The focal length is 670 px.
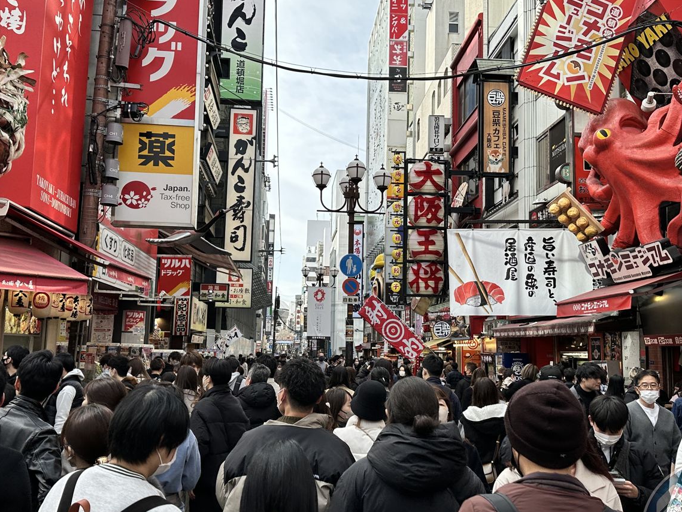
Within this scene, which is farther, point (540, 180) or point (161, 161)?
point (540, 180)

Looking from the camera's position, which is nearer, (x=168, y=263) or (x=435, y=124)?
(x=168, y=263)

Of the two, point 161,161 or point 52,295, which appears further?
point 161,161

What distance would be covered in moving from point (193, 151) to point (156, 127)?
104cm

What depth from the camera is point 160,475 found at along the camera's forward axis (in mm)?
4746

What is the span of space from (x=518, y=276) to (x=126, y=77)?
1051 centimetres

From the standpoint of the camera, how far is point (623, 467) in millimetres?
5691

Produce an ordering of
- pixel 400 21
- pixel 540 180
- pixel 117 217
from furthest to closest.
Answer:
pixel 400 21 → pixel 540 180 → pixel 117 217

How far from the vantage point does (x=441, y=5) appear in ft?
146

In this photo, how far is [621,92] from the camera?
16.5m

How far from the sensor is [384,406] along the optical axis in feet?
17.3

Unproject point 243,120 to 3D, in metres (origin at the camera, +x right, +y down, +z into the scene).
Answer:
(-4.92, -6.83, 33.73)

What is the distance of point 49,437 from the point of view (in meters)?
4.34

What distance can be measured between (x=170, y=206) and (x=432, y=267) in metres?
12.0

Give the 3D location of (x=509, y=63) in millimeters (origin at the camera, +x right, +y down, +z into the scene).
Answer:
(6393, -7320, 25683)

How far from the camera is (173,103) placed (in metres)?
16.0

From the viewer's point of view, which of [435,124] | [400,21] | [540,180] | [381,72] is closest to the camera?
[540,180]

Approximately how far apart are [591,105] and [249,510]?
1375cm

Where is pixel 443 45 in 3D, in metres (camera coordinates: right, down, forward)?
(6.56, -13.47, 43.28)

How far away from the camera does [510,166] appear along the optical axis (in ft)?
78.7

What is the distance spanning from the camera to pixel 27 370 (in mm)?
4728

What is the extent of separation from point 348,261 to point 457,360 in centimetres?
1066

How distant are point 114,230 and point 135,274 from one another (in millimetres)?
1655
